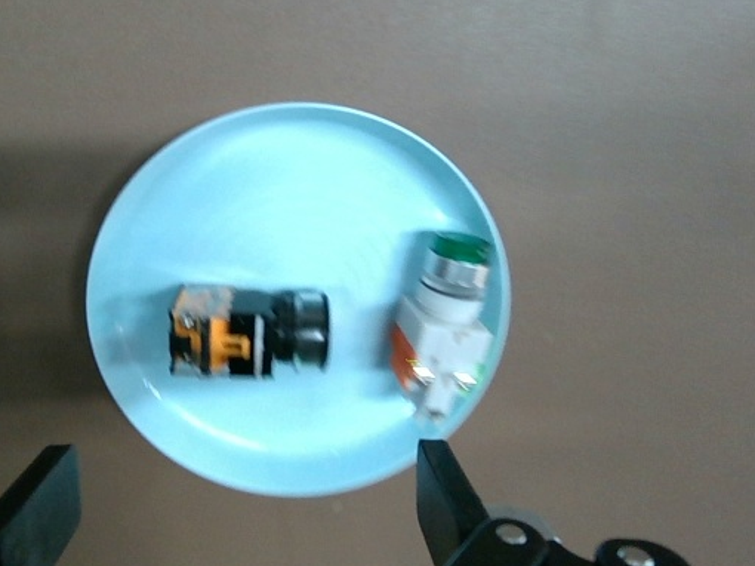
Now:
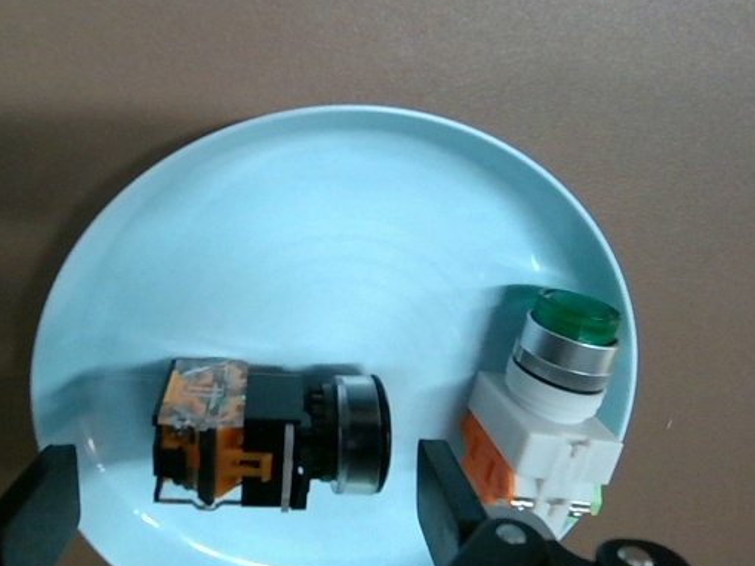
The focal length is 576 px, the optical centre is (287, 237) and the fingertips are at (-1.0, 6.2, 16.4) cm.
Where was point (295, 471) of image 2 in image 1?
[264, 350]
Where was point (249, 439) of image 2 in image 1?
[233, 328]
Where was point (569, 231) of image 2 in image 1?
[457, 191]
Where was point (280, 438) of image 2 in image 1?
[253, 325]
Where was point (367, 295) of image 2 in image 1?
[319, 238]
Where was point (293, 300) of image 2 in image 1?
[266, 241]
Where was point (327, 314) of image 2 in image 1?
[290, 252]
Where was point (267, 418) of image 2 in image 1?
[245, 313]
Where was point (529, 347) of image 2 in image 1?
[428, 269]
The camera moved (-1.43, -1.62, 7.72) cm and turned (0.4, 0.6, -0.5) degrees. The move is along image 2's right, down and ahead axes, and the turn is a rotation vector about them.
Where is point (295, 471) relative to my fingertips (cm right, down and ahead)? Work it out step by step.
Same point in image 1: (264, 350)
Lens distortion: small
Without the rotation = (264, 350) rotated by (-0.4, -0.6, 0.5) degrees = (257, 354)
Parallax in y = 354 - 471 = -117 px
Pixels from centre = 354 - 237 = 117 px
Depth = (focal length * move down - pixels from centre * move ahead) / parallax = (576 * (-1.62) - 117 * 7.72) / (-117) = (-933.12 - 903.24) / (-117) = -1836.36 / (-117) = 15.7 cm
Right of the camera = (x - centre x) * depth / focal length = (295 - 287) * 15.7 / 576 = 0.2 cm
Down from the camera = (y - centre y) * depth / focal length = (471 - 237) * 15.7 / 576 = 6.4 cm
From the fingertips = (right, down, depth) - fingertips = (0.2, 6.4, 15.7) - (-1.0, 6.2, 16.4) = (1.2, 0.2, -0.7) cm
Between the fingers? yes
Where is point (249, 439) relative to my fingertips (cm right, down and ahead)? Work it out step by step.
Same point in image 1: (233, 328)
Lens distortion: small
Without the rotation = (233, 328) rotated by (-0.4, -0.6, 0.5) degrees = (226, 332)
Parallax in y = 332 - 439 = -107 px
Pixels from centre = 332 - 237 = 95 px
Depth = (focal length * move down - pixels from centre * move ahead) / parallax = (576 * (-1.62) - 95 * 7.72) / (-107) = (-933.12 - 733.4) / (-107) = -1666.52 / (-107) = 15.6 cm
Right of the camera = (x - centre x) * depth / focal length = (249 - 287) * 15.6 / 576 = -1.0 cm
Down from the camera = (y - centre y) * depth / focal length = (439 - 237) * 15.6 / 576 = 5.5 cm
From the fingertips = (right, down, depth) - fingertips = (-1.0, 5.5, 15.6) - (-1.0, 6.2, 16.4) = (0.0, -0.7, -0.8) cm
Between the fingers? yes
